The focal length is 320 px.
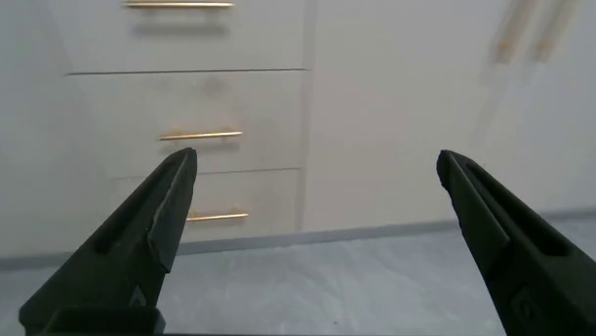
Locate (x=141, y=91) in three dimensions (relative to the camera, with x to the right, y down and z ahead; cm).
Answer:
(-28.0, -13.8, 56.9)

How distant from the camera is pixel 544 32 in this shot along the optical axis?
0.625 m

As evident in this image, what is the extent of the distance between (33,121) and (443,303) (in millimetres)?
1004

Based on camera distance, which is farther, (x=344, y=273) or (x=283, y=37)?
(x=344, y=273)

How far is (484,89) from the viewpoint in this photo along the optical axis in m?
0.696

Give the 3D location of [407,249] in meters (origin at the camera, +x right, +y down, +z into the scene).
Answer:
(0.322, 0.240, 0.946)

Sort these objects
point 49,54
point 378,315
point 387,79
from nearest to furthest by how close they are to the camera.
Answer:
point 49,54
point 387,79
point 378,315

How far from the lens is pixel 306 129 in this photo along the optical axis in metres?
0.687

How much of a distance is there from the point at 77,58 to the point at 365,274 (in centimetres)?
80.8

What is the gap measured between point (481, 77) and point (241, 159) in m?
0.544

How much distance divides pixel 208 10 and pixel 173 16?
56 millimetres

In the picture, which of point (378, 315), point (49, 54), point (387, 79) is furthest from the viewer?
point (378, 315)

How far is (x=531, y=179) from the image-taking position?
0.926m

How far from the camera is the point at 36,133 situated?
586mm

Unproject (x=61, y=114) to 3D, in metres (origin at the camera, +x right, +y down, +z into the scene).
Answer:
(-0.427, -0.096, 0.570)

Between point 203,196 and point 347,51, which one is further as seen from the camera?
point 203,196

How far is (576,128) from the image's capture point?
0.823 metres

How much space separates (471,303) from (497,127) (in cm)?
46.4

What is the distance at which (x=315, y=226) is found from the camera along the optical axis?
2.988 feet

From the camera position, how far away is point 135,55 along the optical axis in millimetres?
529

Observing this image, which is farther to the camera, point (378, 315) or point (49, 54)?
point (378, 315)

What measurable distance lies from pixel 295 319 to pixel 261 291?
110 mm

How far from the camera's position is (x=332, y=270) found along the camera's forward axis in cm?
88.5
